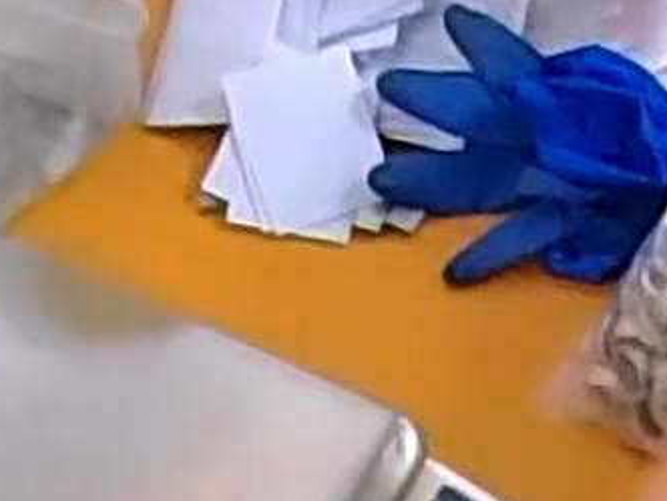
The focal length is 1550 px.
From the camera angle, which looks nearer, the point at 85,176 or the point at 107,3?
the point at 107,3

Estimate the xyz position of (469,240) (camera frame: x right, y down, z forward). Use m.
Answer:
(0.056, -0.004, 0.640)

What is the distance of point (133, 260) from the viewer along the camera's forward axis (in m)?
0.66

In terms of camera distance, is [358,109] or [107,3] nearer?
[107,3]

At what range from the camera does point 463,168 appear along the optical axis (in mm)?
650

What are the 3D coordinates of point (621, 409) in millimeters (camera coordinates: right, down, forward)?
(111, 61, 592)

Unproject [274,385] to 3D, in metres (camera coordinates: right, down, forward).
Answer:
(-0.019, 0.043, 0.501)

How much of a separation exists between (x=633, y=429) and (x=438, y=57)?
0.18m

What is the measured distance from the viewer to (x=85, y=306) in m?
0.54

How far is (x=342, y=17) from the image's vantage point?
682 mm

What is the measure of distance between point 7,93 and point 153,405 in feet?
0.63

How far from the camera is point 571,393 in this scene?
23.92 inches

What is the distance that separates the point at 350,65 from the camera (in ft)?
2.21

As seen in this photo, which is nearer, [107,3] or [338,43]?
[107,3]

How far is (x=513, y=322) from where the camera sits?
2.074ft

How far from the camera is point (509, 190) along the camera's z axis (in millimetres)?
644

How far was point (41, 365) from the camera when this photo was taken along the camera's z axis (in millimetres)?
527

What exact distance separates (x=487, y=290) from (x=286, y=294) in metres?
0.09

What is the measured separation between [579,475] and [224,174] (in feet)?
0.64

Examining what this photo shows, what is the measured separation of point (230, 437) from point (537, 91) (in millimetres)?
219

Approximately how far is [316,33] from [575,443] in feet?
0.70
